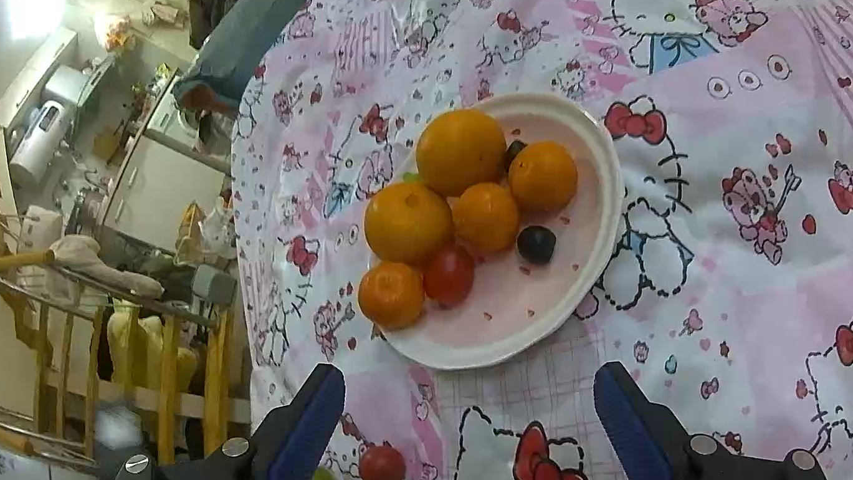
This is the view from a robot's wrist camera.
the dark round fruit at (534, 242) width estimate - 2 cm.
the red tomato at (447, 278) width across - 3 cm.
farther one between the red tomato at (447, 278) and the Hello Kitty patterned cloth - The red tomato.
